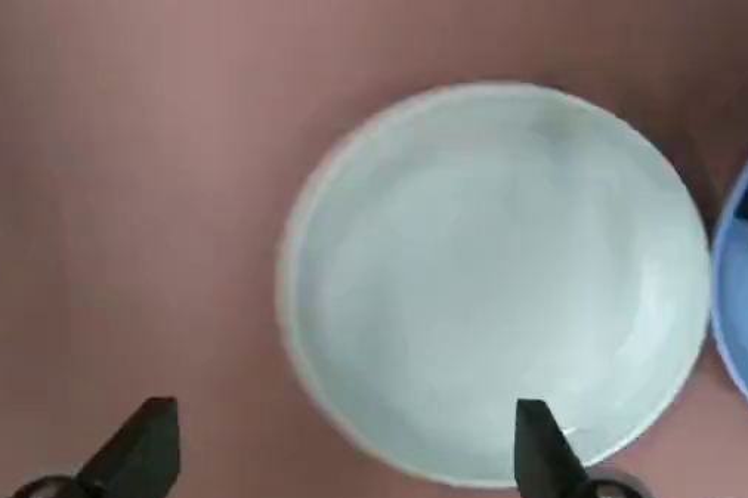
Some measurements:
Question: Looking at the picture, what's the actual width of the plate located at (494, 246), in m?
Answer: 0.217

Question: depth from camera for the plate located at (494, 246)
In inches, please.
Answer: 11.7

